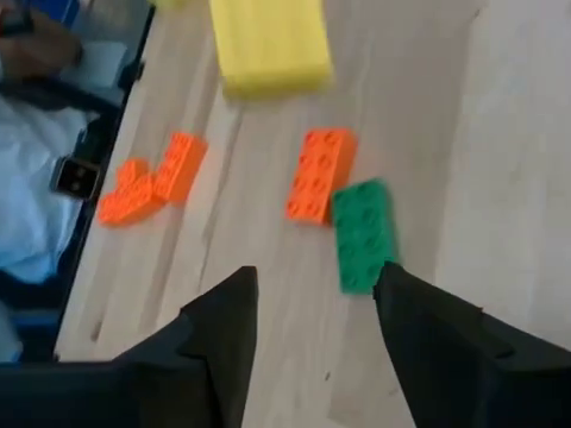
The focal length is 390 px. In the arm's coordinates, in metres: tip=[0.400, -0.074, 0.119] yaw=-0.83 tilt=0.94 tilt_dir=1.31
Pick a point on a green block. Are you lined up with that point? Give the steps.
Green block: pixel (363, 219)
Where the gripper would land, going straight down: (441, 323)
Error right in the image ≈ -0.029 m
Error up in the image ≈ 0.059 m
Image right, in the arm's axes = (cos(yaw), sin(yaw)) = (cos(-0.83), sin(-0.83)) = (0.675, -0.738)
Image up, in the arm's axes = (-sin(yaw), cos(yaw)) = (0.738, 0.675)
Move = error right · image right + error up · image up = -0.029 · (0.675, -0.738) + 0.059 · (0.738, 0.675) = (0.024, 0.061) m
Goal = tip + move = (0.400, -0.074) + (0.024, 0.061) = (0.424, -0.013) m
Length of the move = √(0.024² + 0.061²) = 0.066 m
Lined up (within 0.02 m)? 0.066 ≥ 0.02, so no
